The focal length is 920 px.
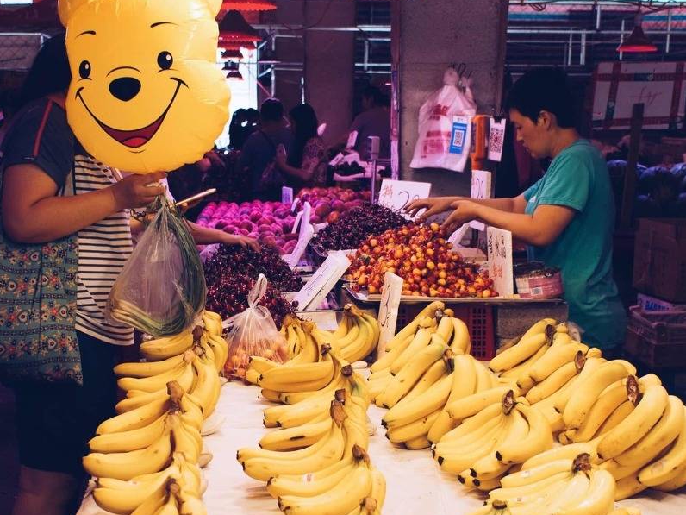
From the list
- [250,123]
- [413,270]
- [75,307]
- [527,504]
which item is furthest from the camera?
[250,123]

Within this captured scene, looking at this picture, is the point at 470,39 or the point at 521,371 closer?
the point at 521,371

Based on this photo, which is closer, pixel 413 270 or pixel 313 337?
pixel 313 337

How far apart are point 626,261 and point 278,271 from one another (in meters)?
4.51

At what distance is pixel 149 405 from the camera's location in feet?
7.99

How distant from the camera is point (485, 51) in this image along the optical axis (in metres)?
6.23

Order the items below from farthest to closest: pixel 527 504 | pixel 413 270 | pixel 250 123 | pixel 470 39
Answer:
pixel 250 123, pixel 470 39, pixel 413 270, pixel 527 504

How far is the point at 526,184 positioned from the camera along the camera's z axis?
7.65m

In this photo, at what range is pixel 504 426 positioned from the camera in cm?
240

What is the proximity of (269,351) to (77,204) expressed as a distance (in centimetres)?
97

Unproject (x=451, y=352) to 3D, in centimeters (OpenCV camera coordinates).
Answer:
(34, 30, 291)

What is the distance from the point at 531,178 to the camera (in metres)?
7.91

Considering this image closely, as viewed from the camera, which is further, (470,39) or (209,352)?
(470,39)

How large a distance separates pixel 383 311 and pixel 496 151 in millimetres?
2090

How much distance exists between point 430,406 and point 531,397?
1.11 ft

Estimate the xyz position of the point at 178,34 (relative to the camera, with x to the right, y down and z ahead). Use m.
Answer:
(-0.45, -0.61, 2.54)

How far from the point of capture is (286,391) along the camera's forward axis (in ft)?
9.88

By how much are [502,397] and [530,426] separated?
0.61 ft

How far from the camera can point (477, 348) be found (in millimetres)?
3871

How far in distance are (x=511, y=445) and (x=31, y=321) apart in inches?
55.7

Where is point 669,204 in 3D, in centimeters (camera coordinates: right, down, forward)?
(313, -50, 881)

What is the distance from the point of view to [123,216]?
294cm

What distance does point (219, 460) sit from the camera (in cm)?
252
